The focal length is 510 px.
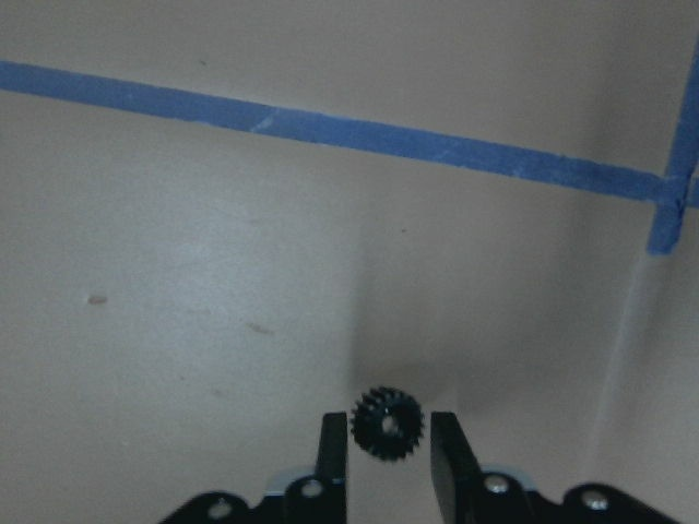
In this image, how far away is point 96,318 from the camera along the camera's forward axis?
18.6cm

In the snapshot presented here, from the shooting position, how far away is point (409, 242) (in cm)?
17.6

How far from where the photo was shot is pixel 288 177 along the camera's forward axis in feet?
0.576

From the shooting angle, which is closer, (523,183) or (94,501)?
(523,183)

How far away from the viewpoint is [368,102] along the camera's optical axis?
0.561 ft

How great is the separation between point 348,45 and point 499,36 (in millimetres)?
49

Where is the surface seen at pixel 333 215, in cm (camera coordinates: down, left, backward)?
(-1.6, 0.6, -17.6)

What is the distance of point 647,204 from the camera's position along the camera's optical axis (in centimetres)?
17.0

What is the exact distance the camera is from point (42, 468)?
194 mm

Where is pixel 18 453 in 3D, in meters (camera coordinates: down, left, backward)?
(0.074, 0.128, -0.194)

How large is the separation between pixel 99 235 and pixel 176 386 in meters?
0.061

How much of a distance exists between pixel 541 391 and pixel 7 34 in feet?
0.737

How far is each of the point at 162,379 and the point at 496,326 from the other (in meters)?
0.123

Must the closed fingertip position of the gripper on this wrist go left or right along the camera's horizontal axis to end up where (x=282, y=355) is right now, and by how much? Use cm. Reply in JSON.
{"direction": "left", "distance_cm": 3.7}

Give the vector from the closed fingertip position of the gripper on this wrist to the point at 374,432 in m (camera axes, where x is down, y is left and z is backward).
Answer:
(0.000, 0.004, -0.012)

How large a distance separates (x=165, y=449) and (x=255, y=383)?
0.143ft

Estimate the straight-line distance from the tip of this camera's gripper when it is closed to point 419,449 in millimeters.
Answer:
30

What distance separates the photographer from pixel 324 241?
0.178m

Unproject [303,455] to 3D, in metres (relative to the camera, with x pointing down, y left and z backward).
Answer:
(0.072, 0.018, -0.188)

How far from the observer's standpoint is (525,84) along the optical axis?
16.7 centimetres

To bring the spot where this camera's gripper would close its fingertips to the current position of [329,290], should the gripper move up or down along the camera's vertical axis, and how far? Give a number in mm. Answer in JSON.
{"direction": "up", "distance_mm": 47}

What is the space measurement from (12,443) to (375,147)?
0.581 ft

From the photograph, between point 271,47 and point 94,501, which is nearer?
point 271,47

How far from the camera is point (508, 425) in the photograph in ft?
0.598
